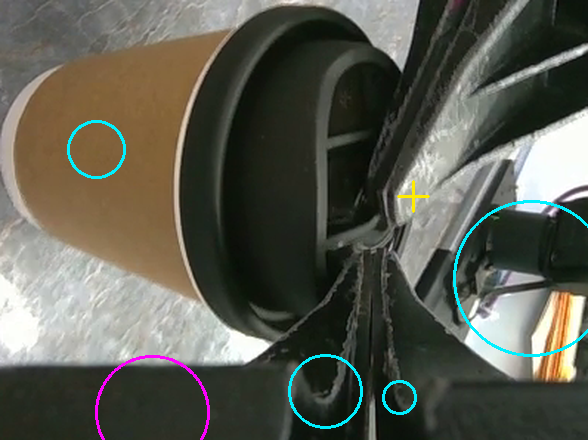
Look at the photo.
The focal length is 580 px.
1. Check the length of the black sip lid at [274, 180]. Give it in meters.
0.078 metres
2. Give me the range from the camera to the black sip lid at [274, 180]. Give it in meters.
0.122 metres
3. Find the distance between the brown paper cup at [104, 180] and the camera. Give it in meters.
0.140 metres
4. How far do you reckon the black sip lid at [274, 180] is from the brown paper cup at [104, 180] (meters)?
0.048 metres
